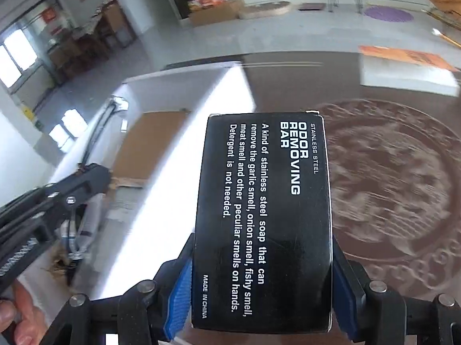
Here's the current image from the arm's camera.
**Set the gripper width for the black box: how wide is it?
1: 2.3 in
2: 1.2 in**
1

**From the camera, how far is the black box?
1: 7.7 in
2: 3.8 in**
2

